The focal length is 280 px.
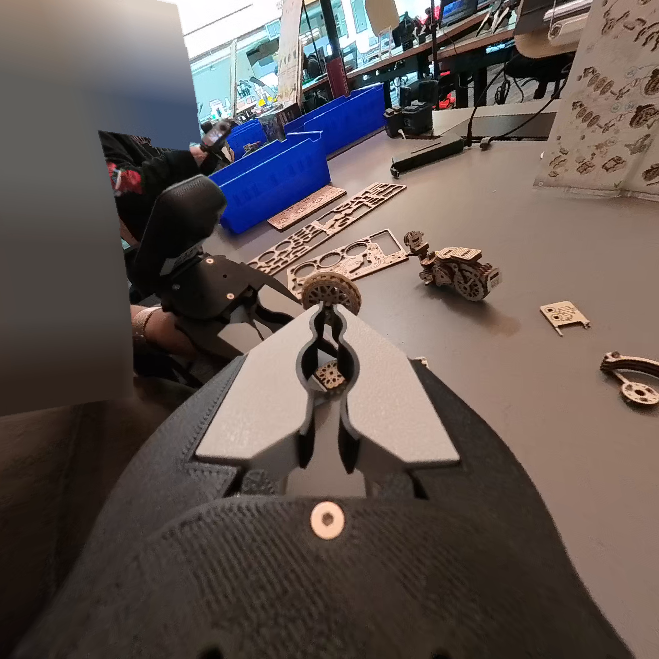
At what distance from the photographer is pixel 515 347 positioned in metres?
0.220

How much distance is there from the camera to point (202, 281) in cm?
23.6

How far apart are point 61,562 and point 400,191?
577 mm

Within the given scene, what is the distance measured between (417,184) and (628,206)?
0.293 m

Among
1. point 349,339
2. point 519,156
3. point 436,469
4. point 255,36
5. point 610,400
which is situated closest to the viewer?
point 436,469

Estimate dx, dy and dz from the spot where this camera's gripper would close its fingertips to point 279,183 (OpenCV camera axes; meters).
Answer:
(-0.110, -0.309, 0.459)

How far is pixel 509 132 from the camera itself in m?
0.493

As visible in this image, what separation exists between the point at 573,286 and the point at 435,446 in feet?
0.864

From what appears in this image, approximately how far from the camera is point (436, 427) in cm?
7.2

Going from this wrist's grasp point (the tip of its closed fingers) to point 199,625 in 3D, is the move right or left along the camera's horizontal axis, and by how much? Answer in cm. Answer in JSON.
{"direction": "left", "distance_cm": 1.8}

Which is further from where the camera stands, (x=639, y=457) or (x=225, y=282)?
(x=225, y=282)

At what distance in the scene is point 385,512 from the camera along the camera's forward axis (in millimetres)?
51

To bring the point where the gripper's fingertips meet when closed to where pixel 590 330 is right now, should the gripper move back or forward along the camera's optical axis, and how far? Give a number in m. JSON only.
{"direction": "forward", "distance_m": 0.056}

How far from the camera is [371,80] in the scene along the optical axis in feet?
8.435

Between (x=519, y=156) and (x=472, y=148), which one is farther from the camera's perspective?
(x=472, y=148)

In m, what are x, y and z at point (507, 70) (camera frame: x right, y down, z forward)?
(1.074, -1.565, 1.668)

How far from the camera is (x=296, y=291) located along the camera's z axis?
38.1 cm

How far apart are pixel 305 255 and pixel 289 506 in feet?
1.426

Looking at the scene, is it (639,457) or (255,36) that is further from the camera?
(255,36)

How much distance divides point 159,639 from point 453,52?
249.7cm

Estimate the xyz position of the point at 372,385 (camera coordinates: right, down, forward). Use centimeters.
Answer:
(1.3, 1.7, 8.4)

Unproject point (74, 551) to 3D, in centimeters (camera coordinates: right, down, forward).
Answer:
(-14.1, 12.3, 15.4)

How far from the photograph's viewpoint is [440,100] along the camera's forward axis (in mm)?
2407

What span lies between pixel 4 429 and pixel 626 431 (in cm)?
36.8

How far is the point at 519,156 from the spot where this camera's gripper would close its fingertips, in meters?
0.485

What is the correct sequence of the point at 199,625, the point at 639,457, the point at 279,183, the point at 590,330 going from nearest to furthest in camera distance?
the point at 199,625 < the point at 639,457 < the point at 590,330 < the point at 279,183

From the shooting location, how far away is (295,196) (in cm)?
64.4
